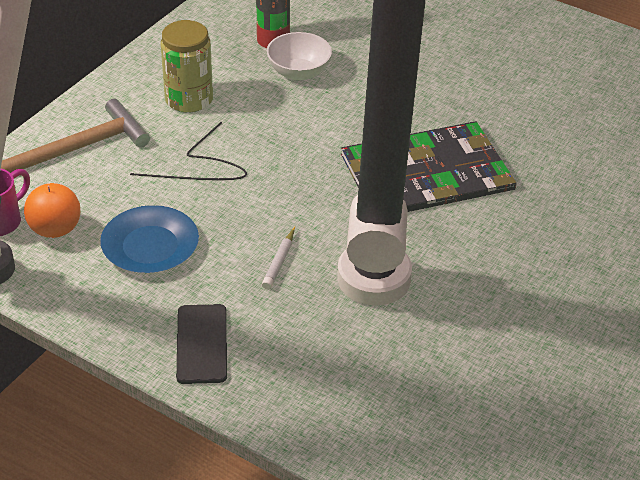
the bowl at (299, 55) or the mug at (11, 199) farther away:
bowl
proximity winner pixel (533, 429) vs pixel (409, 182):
pixel (533, 429)
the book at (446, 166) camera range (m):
2.1
